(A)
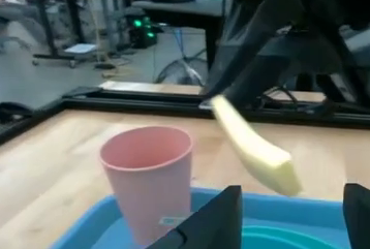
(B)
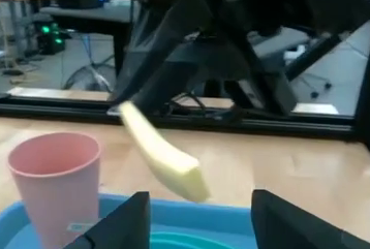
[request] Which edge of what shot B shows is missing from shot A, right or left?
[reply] Right.
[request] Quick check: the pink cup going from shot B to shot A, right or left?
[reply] Right.
